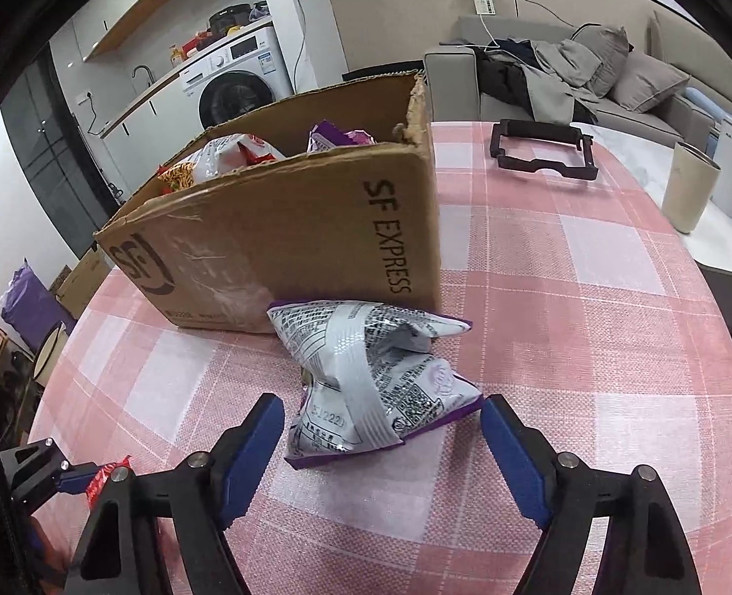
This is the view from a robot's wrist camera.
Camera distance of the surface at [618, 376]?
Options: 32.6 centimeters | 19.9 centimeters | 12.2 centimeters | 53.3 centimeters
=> 12.2 centimeters
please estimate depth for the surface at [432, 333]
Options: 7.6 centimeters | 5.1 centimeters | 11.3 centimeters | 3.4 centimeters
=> 11.3 centimeters
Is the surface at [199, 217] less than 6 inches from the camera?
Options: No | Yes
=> Yes
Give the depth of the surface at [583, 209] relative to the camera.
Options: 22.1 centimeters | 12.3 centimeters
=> 22.1 centimeters
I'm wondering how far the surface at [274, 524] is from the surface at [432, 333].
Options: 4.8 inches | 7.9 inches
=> 4.8 inches
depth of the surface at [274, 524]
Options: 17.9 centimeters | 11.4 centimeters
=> 11.4 centimeters
